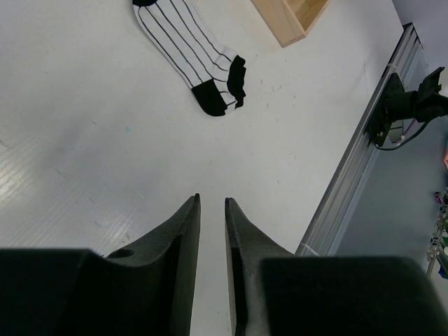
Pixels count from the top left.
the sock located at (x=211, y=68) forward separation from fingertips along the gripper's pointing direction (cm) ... 26.8
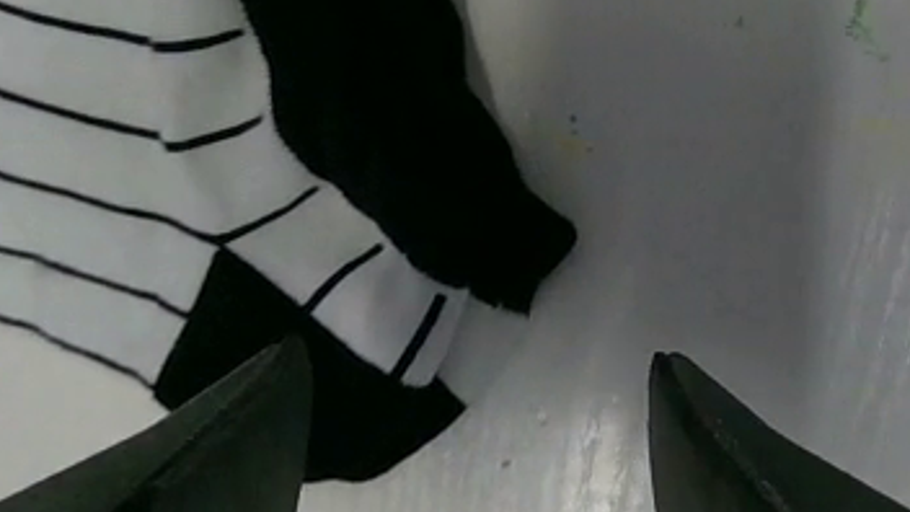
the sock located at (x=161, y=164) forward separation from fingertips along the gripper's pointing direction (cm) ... 4.7
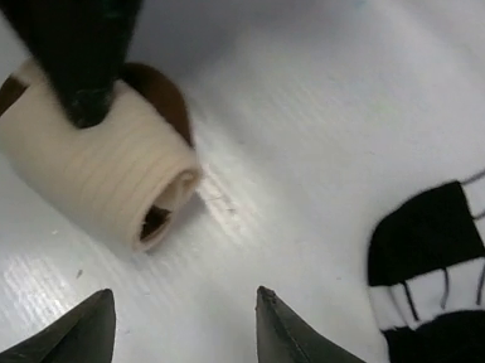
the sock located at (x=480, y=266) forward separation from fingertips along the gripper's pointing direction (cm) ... 5.1
